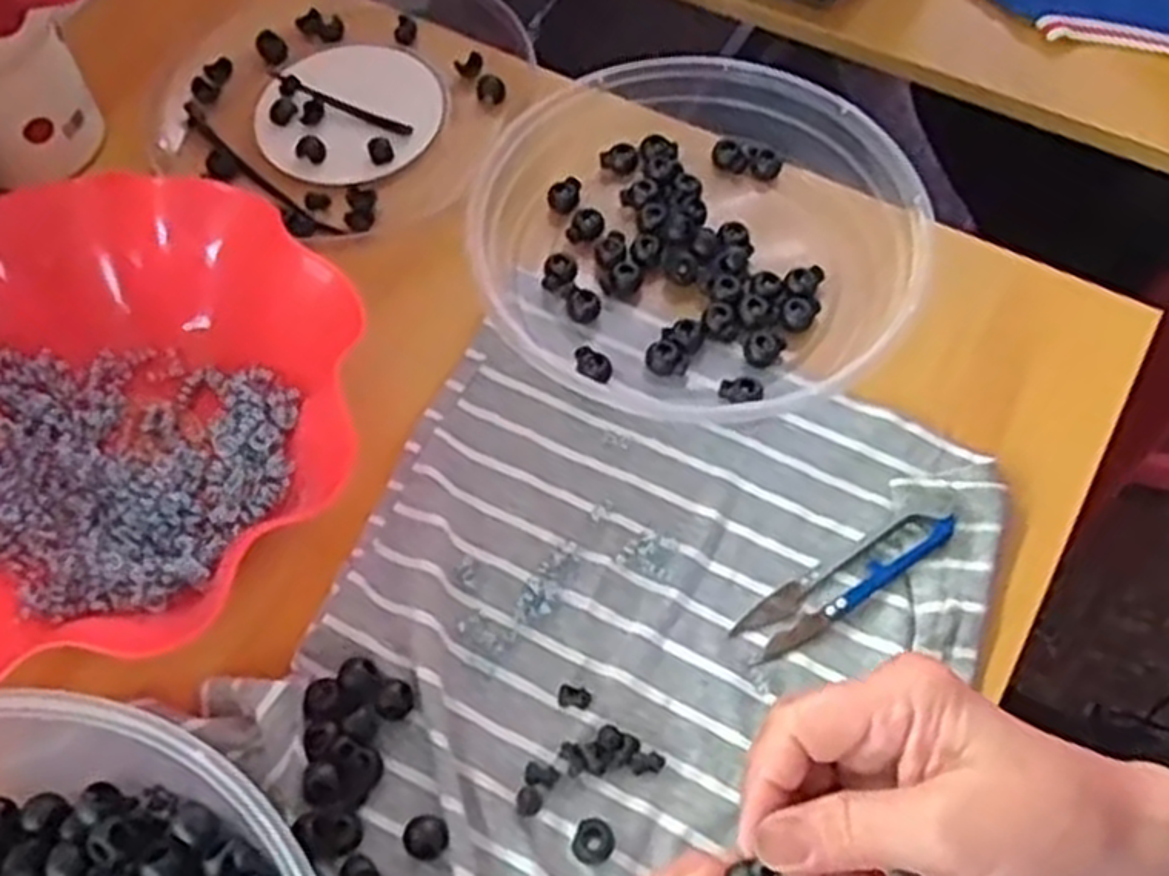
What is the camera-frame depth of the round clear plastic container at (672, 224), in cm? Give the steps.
Opposite edges: (489, 154), (881, 354)
Physical span across the line of sight ~ 20.4 cm
Apparent span = sqrt((881 - 489)**2 + (354 - 154)**2) = 440 px
Focal length ~ 1140 px
Distance = focal length * physical span / apparent span = 1140 * 20.4 / 440 = 52.9 cm
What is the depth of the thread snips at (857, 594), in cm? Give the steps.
Opposite edges: (757, 658), (956, 526)
Physical span across the line of sight ~ 9.6 cm
Apparent span = sqrt((956 - 757)**2 + (658 - 526)**2) = 239 px
Distance = focal length * physical span / apparent span = 1140 * 9.6 / 239 = 45.8 cm
